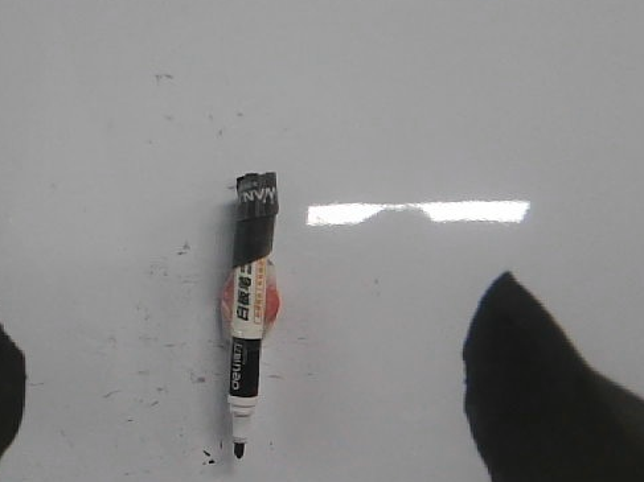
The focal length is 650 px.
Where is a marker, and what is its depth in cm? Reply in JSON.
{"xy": [258, 207], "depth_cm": 31.3}
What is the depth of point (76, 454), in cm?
34.0
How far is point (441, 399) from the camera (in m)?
0.335
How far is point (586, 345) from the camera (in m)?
0.334
